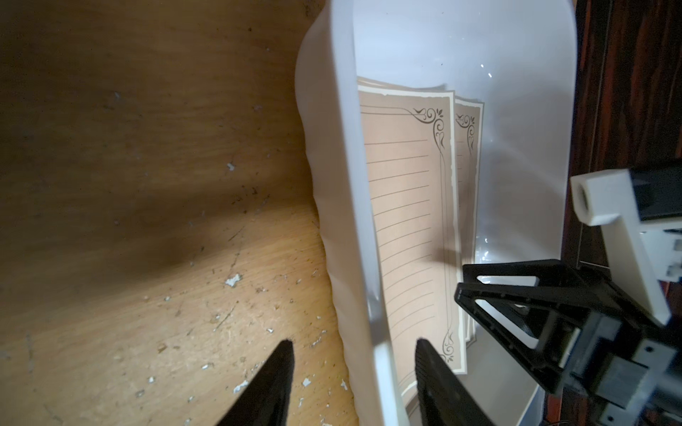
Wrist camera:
The stationery paper at <402, 220>, left or right of the fingertips, and how much?
a. left 4.4 centimetres
b. right 4.4 centimetres
b

how far do the fingers have to go forward to get to the stationery paper at <402, 220>
a. 20.6 centimetres
b. 11.0 centimetres
b

